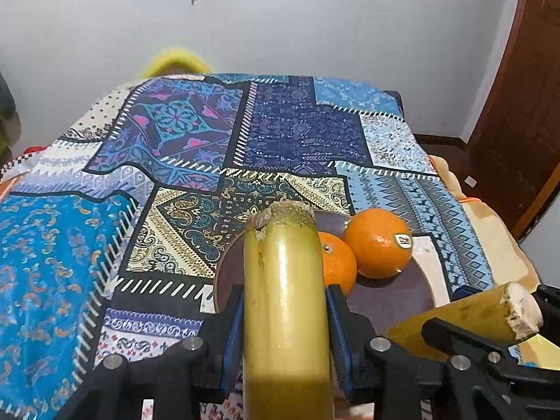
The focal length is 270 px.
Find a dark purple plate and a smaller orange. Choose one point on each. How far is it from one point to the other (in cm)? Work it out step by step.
Dark purple plate: at (403, 296), depth ≈ 23.5 cm
Smaller orange: at (379, 240), depth ≈ 21.8 cm
Difference in the image plane ≈ 6.5 cm
Depth difference = 23.5 − 21.8 = 1.7 cm
Total distance = √(difference in the image plane² + depth difference²) = √(6.5² + 1.7²) = 6.7 cm
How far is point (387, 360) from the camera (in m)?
0.07
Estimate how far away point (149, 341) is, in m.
0.18
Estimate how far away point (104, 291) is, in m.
0.19
